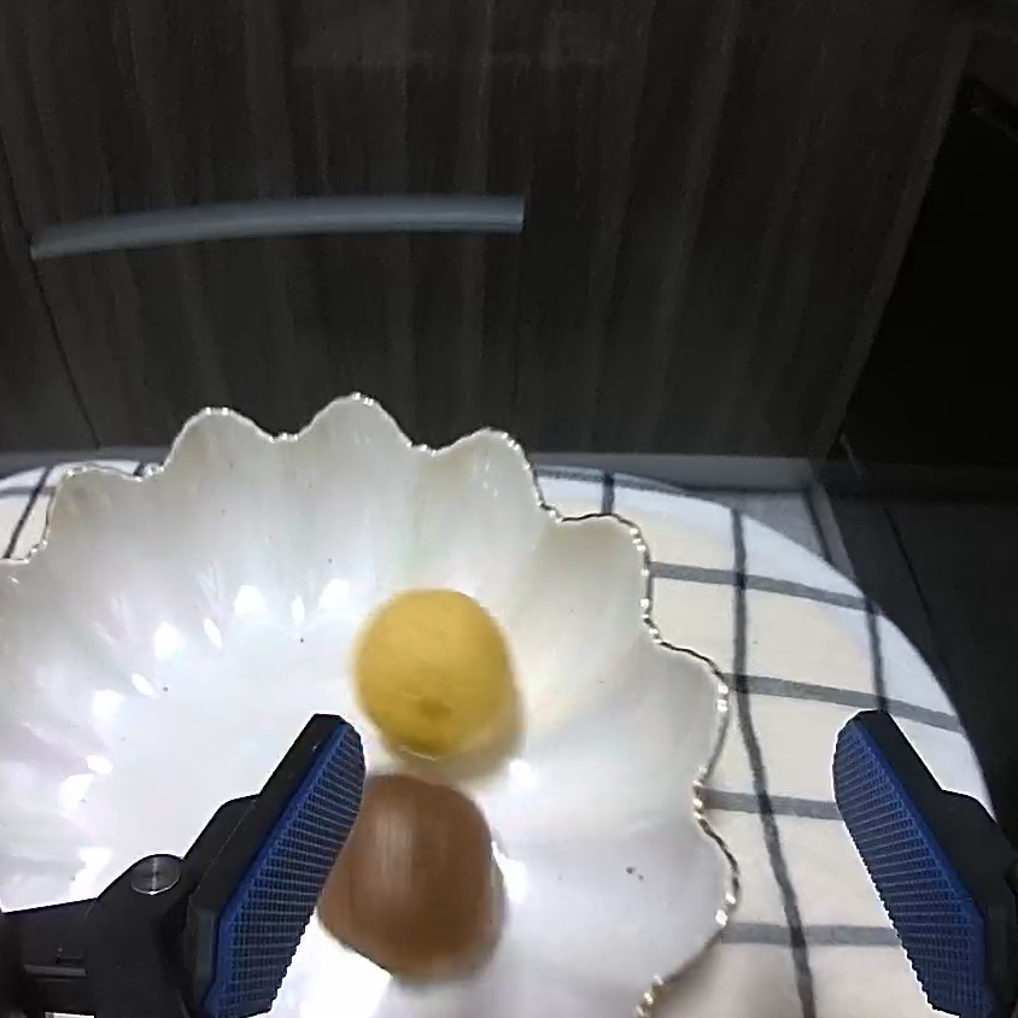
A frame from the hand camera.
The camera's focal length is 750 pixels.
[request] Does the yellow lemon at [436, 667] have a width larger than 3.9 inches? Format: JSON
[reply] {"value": false}
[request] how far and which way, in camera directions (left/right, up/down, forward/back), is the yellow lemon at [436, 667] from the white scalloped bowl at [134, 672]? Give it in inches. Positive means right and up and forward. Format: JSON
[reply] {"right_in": 5.4, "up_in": 0.6, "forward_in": -1.3}
